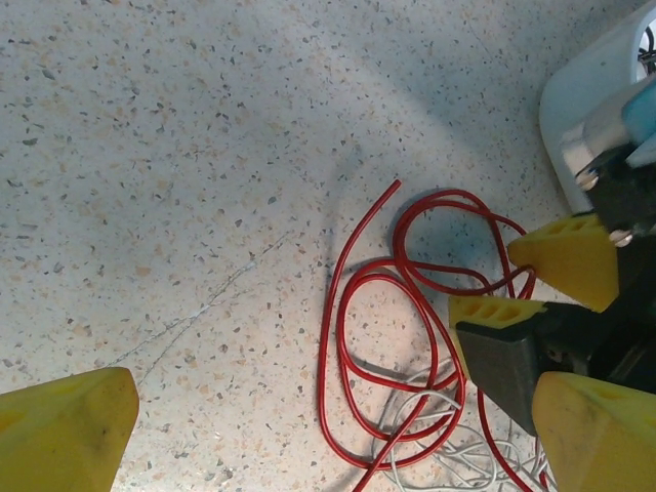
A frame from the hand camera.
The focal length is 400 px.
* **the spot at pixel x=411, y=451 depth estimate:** 21.0 cm.
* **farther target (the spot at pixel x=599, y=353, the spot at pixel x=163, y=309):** The spot at pixel x=163, y=309.
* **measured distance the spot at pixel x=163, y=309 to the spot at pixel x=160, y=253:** 2.2 cm.
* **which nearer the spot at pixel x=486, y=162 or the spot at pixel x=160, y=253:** The spot at pixel x=160, y=253.
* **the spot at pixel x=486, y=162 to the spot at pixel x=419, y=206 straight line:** 6.6 cm.
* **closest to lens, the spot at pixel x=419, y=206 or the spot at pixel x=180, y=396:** The spot at pixel x=180, y=396.
